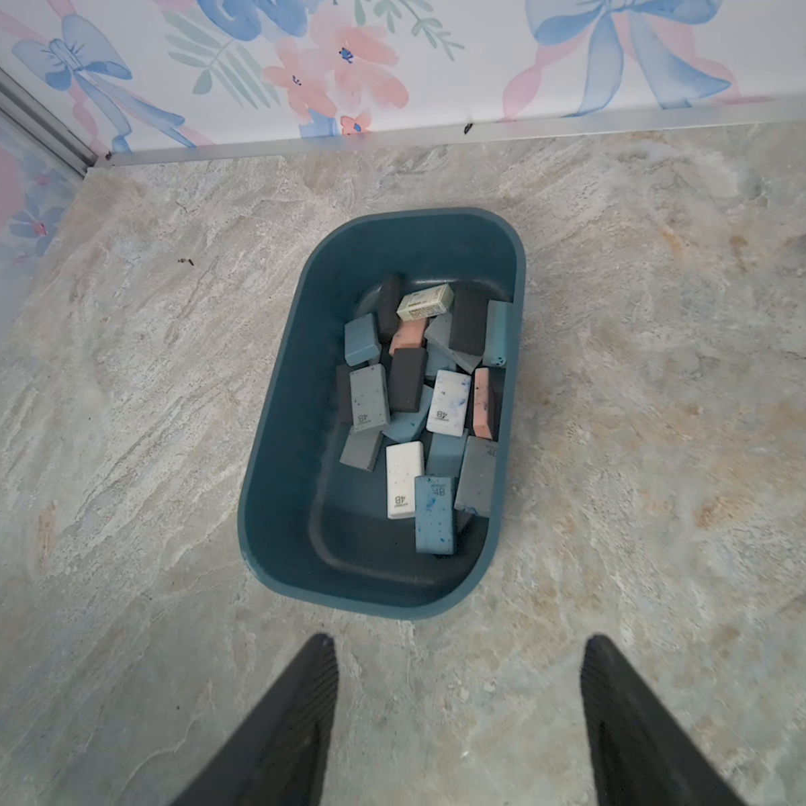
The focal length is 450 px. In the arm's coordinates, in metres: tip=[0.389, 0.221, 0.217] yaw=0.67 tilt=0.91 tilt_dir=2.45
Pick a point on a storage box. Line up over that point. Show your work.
Storage box: at (278, 489)
Spot straight below the gripper: (549, 635)
Gap right in the picture ≈ -0.169 m
Gap up in the picture ≈ 0.080 m
Picture right, in the arm's axes = (cos(yaw), sin(yaw)) = (cos(0.67), sin(0.67)) = (0.784, 0.621)
Picture up, in the arm's axes = (-sin(yaw), cos(yaw)) = (-0.621, 0.784)
Move = gap right × picture right + gap up × picture up = -0.169 × (0.784, 0.621) + 0.080 × (-0.621, 0.784) = (-0.182, -0.042) m
Goal = tip + move = (0.389, 0.221) + (-0.182, -0.042) = (0.207, 0.179) m
Length of the move = √((-0.182)² + (-0.042)²) = 0.187 m
Lined up already (within 0.02 m)? 0.187 ≥ 0.02, so no
